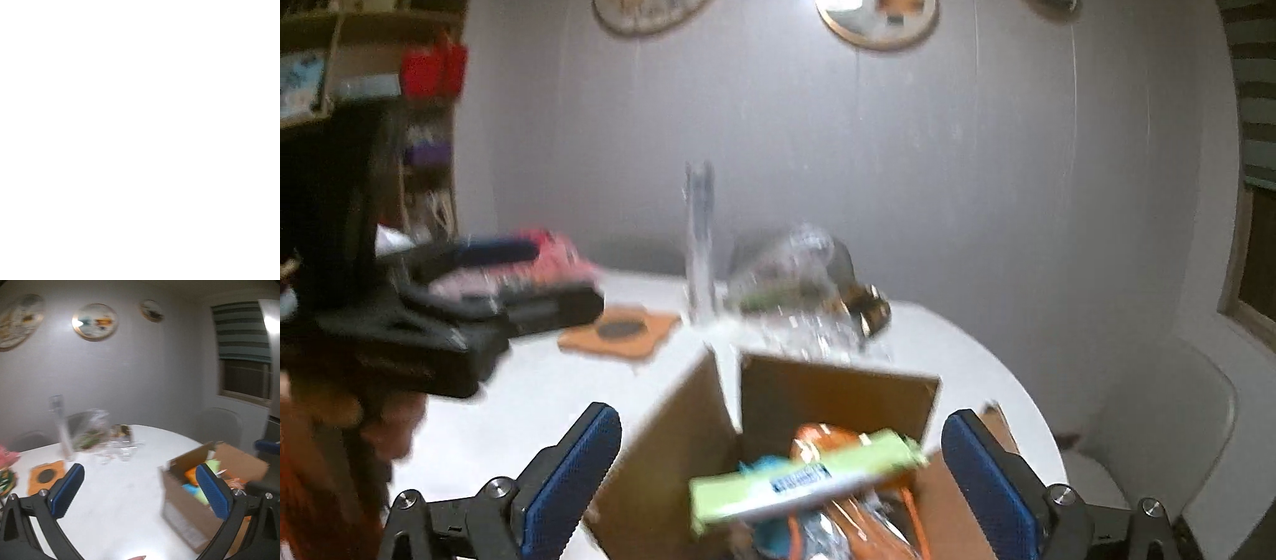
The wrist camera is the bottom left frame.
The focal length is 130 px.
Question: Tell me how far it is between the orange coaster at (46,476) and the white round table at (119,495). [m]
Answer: 0.318 m

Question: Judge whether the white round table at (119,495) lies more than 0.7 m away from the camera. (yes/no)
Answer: No

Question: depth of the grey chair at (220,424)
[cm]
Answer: 96.9 cm

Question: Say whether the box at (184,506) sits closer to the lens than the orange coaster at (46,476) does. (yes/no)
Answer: Yes

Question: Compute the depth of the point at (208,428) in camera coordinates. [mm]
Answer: 1071 mm

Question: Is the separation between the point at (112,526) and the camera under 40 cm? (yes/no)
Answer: Yes

